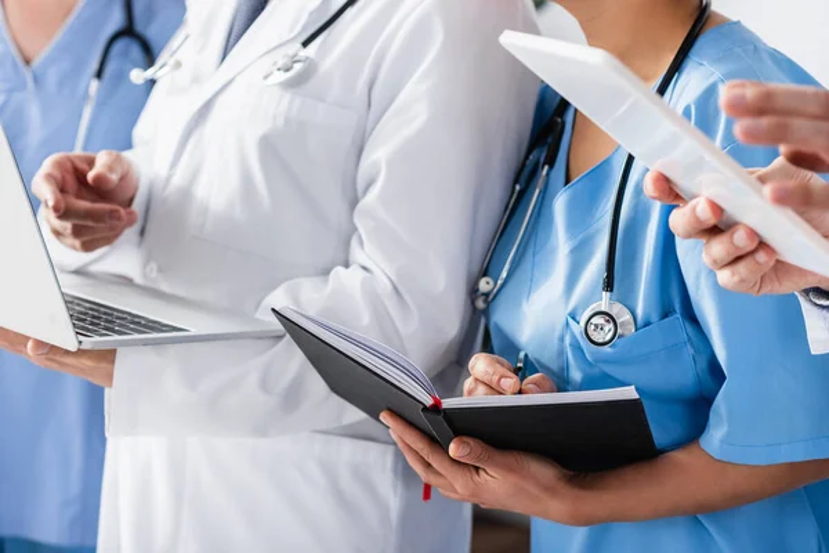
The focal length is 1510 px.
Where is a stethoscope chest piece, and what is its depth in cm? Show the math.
Location: (607, 322)
Endpoints: (582, 328), (632, 317)
Apparent span = sqrt((632 - 582)^2 + (328 - 317)^2) = 51 px
True span ≈ 4.0 cm
Distance = focal length * true span / apparent span = 1510 * 4.0 / 51 = 118.4 cm
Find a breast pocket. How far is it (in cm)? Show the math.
Location: (281, 176)
Endpoints: (263, 257), (299, 96)
Apparent span = sqrt((299 - 263)^2 + (257 - 96)^2) = 165 px
True span ≈ 14.5 cm
Distance = focal length * true span / apparent span = 1510 * 14.5 / 165 = 132.7 cm
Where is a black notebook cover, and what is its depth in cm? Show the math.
Location: (492, 425)
Endpoints: (274, 314), (655, 455)
Apparent span = sqrt((655 - 274)^2 + (455 - 314)^2) = 406 px
True span ≈ 30.7 cm
Distance = focal length * true span / apparent span = 1510 * 30.7 / 406 = 114.2 cm
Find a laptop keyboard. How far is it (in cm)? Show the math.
Location: (112, 321)
Endpoints: (69, 313), (189, 331)
Apparent span = sqrt((189 - 69)^2 + (331 - 313)^2) = 121 px
True span ≈ 10.2 cm
Distance = focal length * true span / apparent span = 1510 * 10.2 / 121 = 127.3 cm
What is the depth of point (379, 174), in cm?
127.8
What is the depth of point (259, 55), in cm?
135.9
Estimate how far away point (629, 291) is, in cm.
118.1
